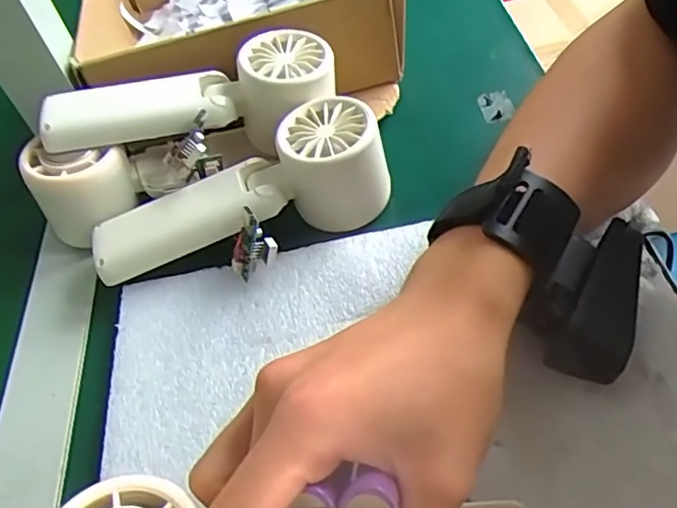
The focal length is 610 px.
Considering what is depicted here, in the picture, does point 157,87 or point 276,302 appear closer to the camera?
point 276,302

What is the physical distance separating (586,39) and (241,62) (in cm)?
19.1

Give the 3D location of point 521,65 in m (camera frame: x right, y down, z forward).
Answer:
(0.124, -0.128, 0.412)

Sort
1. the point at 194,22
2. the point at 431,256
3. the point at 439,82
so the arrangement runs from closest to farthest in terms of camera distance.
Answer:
the point at 431,256
the point at 439,82
the point at 194,22

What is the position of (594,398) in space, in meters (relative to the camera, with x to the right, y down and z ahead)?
(0.107, 0.060, 0.253)

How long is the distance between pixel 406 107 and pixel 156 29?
240 mm

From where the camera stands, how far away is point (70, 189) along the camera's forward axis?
13.06 inches

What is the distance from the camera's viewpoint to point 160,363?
0.30 m

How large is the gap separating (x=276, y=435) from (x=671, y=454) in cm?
15.9

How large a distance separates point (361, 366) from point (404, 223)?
0.499ft

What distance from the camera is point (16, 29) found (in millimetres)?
342

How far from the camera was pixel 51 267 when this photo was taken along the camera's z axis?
14.35 inches

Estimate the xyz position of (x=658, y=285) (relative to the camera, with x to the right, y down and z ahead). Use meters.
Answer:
(0.152, 0.015, 0.288)

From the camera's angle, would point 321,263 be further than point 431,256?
Yes

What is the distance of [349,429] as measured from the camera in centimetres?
17.8

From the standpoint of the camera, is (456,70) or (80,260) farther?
(456,70)

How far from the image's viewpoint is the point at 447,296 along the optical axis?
223mm

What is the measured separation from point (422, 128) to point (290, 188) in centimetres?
11.2

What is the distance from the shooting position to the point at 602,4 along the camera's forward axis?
1226mm

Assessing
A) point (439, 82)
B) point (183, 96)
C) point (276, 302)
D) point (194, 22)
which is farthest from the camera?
point (194, 22)

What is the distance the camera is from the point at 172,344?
0.30m

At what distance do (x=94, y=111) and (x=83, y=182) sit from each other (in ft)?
0.14

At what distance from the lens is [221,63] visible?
38.5 cm
